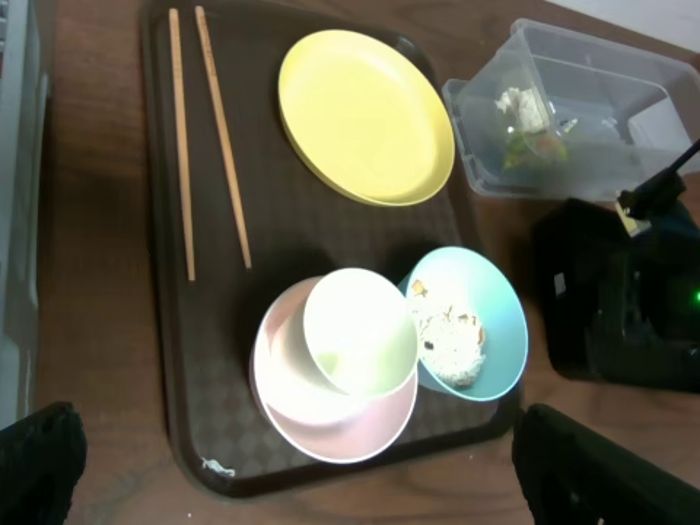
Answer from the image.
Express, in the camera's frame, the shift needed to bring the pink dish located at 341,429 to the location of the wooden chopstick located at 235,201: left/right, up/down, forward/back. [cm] Left: 7.7 cm, up: 15.8 cm and forward: 5.0 cm.
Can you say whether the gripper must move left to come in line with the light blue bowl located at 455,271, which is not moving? No.
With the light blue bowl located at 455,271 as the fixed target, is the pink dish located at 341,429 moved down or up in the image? Up.
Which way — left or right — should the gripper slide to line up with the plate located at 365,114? Right.
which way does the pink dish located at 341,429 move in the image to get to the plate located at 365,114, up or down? Up.
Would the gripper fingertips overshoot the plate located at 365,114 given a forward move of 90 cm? Yes.
